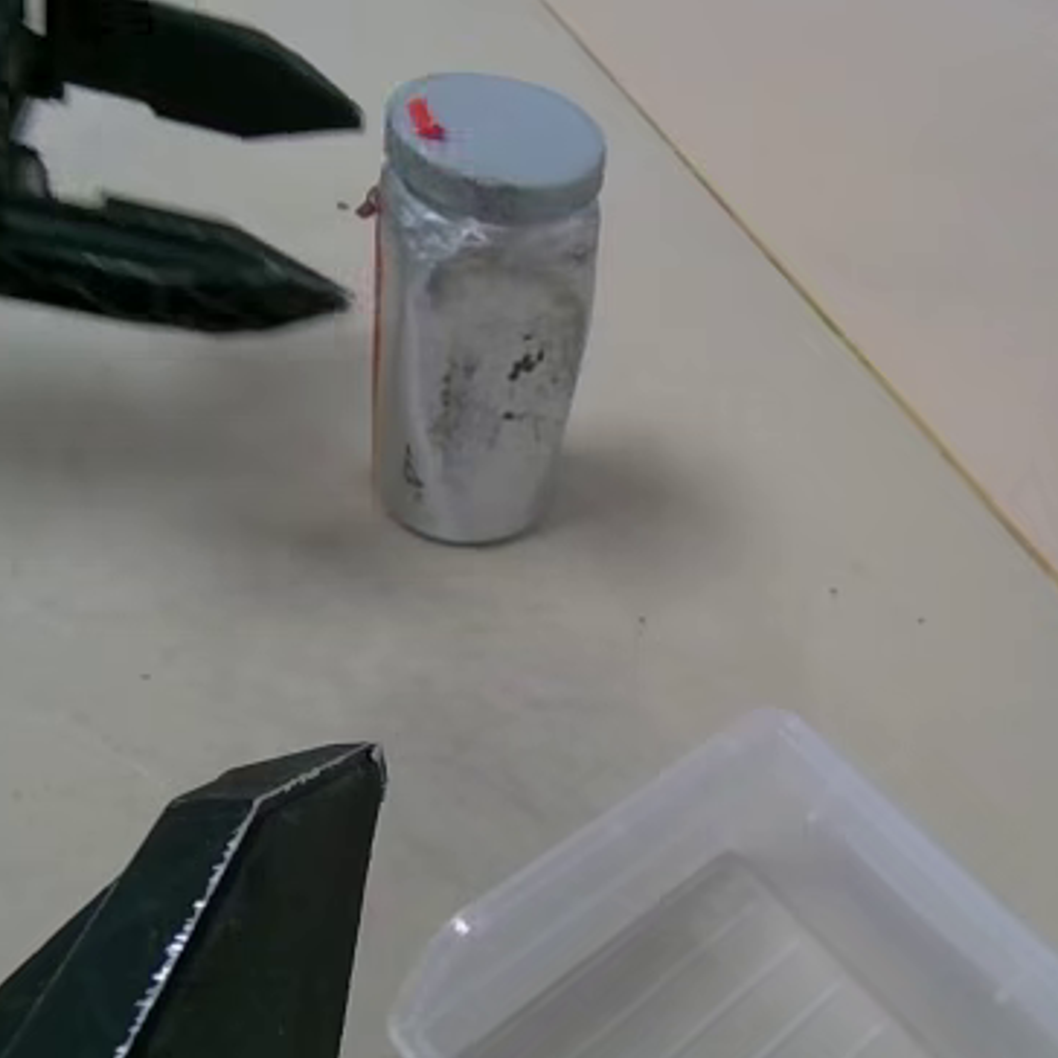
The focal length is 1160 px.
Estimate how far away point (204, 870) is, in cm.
7.0
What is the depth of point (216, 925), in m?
0.07
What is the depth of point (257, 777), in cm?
8.7
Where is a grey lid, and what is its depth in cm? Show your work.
Position in the image: (521, 155)
Endpoints: (386, 127), (603, 170)
Apparent size = sqrt((603 - 386)^2 + (170 - 127)^2) = 221 px
True size ≈ 4.8 cm
Distance = focal length * true size / apparent size = 1160 * 4.8 / 221 = 25.2 cm
